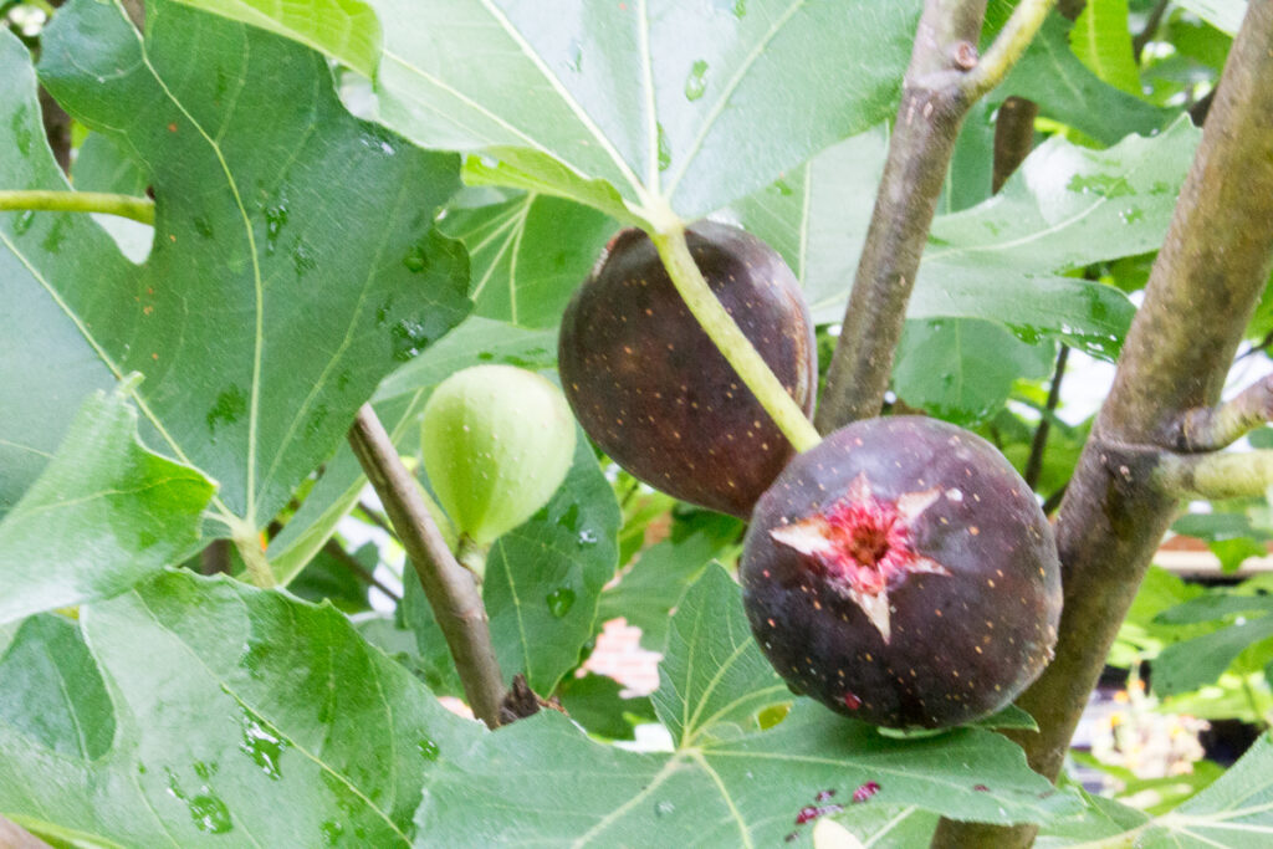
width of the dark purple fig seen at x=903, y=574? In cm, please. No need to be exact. 5 cm
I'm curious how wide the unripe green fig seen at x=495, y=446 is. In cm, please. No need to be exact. 3 cm
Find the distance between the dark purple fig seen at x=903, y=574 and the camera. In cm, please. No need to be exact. 25 cm
